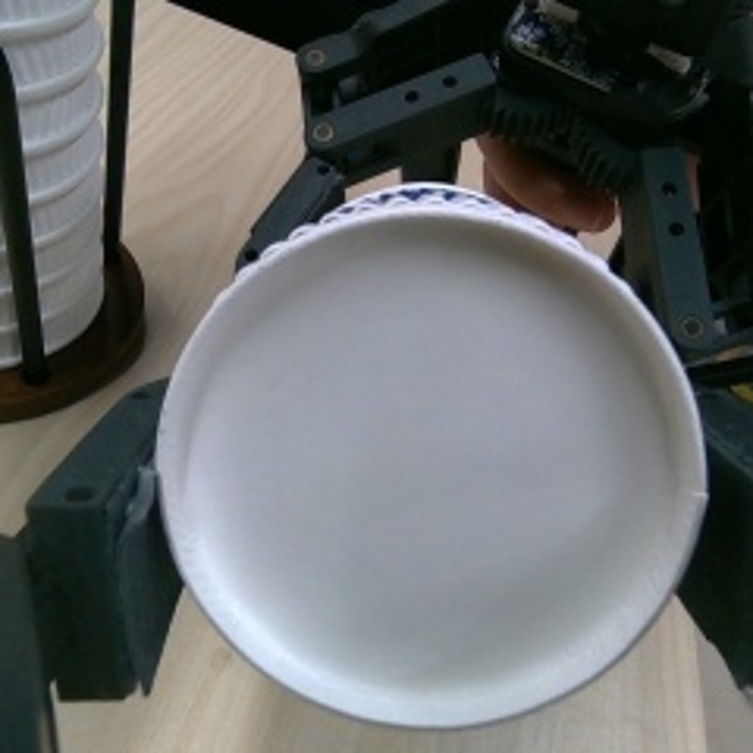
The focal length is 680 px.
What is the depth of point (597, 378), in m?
0.08
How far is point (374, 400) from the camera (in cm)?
7.9
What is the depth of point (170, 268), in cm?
28.8
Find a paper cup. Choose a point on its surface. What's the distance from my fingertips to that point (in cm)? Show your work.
Where the fingertips would meet: pixel (410, 422), depth ≈ 11.4 cm
Paper cup: pixel (431, 472), depth ≈ 8.0 cm
Ahead = object depth − fingertip depth = 8.0 − 11.4 = -3.4 cm
Right of the fingertips ≈ 0.0 cm
Down from the fingertips ≈ 0.4 cm
Total distance = √(ahead² + right² + down²) = √((-3.4)² + 0.0² + 0.4²) = 3.4 cm
